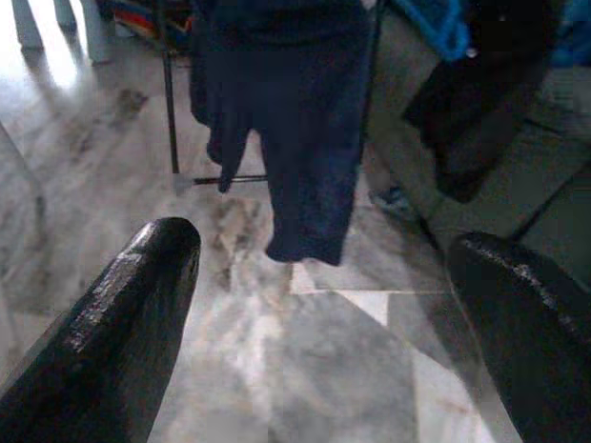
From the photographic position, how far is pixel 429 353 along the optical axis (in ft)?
2.835

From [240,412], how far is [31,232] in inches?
24.41

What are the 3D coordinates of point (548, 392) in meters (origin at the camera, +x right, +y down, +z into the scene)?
(0.042, 0.029, 0.064)

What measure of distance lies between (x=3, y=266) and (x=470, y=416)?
3.363ft

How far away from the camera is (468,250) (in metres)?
0.089

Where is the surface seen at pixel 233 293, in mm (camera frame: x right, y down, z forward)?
(-139, 161, 870)

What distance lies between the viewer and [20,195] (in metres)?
0.941

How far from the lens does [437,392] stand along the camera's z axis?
0.809 metres

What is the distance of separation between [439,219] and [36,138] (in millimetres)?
1119

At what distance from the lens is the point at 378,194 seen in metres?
1.173

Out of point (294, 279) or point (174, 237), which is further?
point (294, 279)

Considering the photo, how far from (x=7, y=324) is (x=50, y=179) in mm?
389

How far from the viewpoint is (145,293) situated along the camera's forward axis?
0.067 m

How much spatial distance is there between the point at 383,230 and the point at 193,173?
21.84 inches

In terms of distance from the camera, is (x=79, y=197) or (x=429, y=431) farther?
(x=79, y=197)

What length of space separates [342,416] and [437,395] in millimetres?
214

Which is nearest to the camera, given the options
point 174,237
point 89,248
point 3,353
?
point 174,237

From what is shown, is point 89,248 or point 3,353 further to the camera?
point 89,248

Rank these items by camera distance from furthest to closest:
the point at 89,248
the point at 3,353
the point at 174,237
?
the point at 89,248 > the point at 3,353 > the point at 174,237

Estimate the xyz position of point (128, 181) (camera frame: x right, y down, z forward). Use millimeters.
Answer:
(-440, -105, 1023)

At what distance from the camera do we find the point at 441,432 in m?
0.757

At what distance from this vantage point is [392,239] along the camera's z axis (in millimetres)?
1069

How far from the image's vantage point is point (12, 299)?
0.788 m
